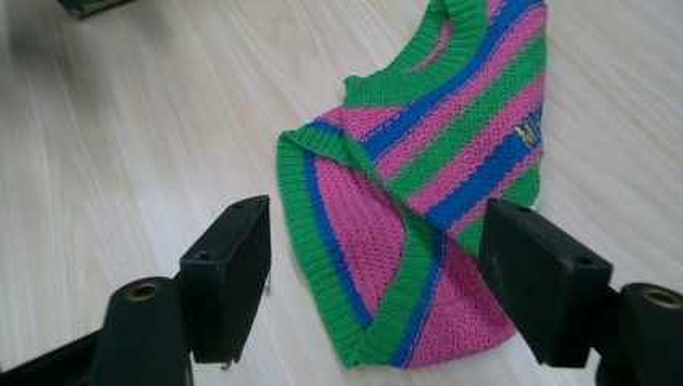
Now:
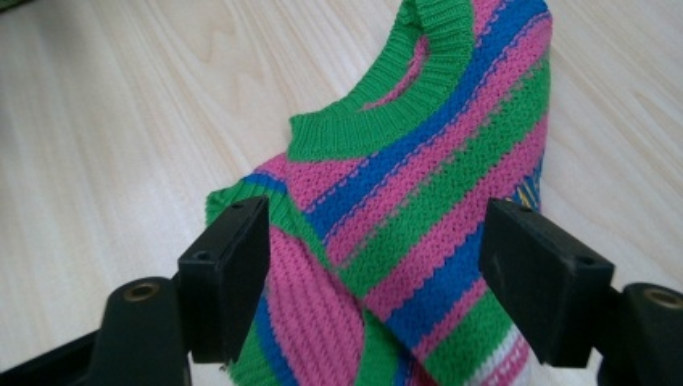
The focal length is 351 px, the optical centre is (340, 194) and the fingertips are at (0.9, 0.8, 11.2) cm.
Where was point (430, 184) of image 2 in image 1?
[456, 121]
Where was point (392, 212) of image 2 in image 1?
[427, 144]
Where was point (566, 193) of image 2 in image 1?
[562, 139]
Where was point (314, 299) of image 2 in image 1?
[365, 210]
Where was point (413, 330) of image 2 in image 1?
[446, 218]
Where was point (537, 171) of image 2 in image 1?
[538, 111]
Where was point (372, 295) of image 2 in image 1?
[413, 198]
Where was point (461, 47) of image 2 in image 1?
[478, 26]
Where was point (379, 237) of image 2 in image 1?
[417, 161]
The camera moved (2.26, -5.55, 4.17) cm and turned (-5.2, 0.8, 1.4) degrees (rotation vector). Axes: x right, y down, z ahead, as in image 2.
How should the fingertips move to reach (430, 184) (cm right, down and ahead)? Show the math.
Same point in image 1: (456, 121)
Lens distortion: small
Without the rotation = (456, 121) rotated by (5.2, -0.8, -1.4) degrees = (451, 85)
Parallax in y = 85 - 184 = -99 px
Pixels from centre = 85 - 194 = -109 px
Depth = (focal length * move down - pixels from centre * move ahead) / parallax = (351 * (-5.55) - (-109) * 4.17) / (-99) = (-1948.05 - (-454.53)) / (-99) = -1493.52 / (-99) = 15.1 cm
Right of the camera = (x - centre x) * depth / focal length = (430 - 340) * 15.1 / 351 = 3.9 cm
Down from the camera = (y - centre y) * depth / focal length = (184 - 194) * 15.1 / 351 = -0.4 cm
From the fingertips = (right, down, depth) - fingertips = (3.9, -0.4, 15.1) - (0.9, 0.8, 11.2) = (3.0, -1.2, 3.9) cm
Is that point where the fingertips would close? no
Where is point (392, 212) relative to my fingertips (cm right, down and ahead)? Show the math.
Same point in image 1: (427, 144)
Lens distortion: small
Without the rotation = (427, 144) rotated by (5.2, -0.8, -1.4) degrees = (422, 109)
Parallax in y = 109 - 212 = -103 px
Pixels from centre = 109 - 194 = -85 px
Depth = (focal length * move down - pixels from centre * move ahead) / parallax = (351 * (-5.55) - (-85) * 4.17) / (-103) = (-1948.05 - (-354.45)) / (-103) = -1593.6 / (-103) = 15.5 cm
Right of the camera = (x - centre x) * depth / focal length = (392 - 340) * 15.5 / 351 = 2.3 cm
Down from the camera = (y - centre y) * depth / focal length = (212 - 194) * 15.5 / 351 = 0.8 cm
From the fingertips = (right, down, depth) - fingertips = (2.3, 0.8, 15.5) - (0.9, 0.8, 11.2) = (1.4, 0.0, 4.3) cm
Is that point where the fingertips would close? no
